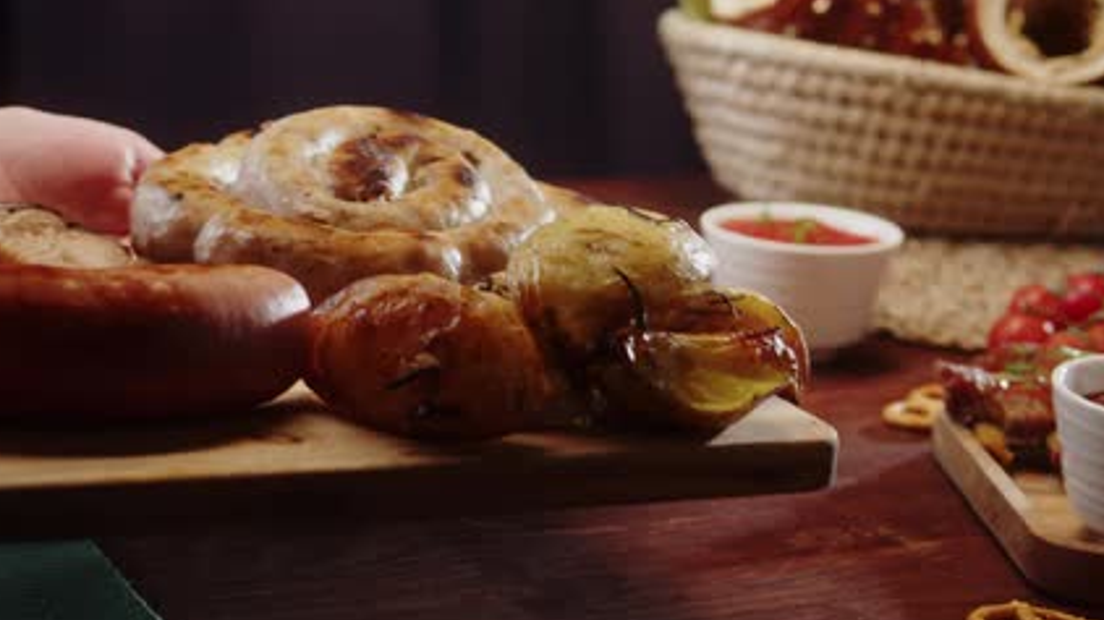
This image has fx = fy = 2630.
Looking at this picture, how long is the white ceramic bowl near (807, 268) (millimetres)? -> 75 mm
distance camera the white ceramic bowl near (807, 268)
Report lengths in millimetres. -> 1034 mm
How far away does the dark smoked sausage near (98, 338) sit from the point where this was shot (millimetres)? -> 695 mm
